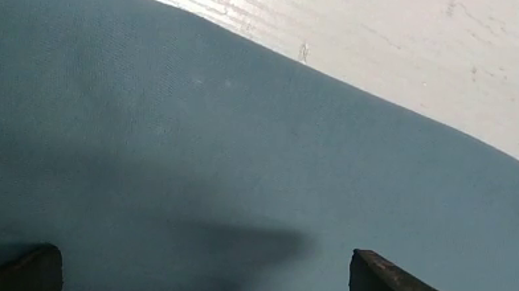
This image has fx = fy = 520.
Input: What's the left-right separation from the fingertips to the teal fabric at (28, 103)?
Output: left by 43 mm
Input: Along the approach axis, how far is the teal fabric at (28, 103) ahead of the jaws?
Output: ~19 mm
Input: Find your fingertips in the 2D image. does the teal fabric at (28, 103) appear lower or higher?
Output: higher
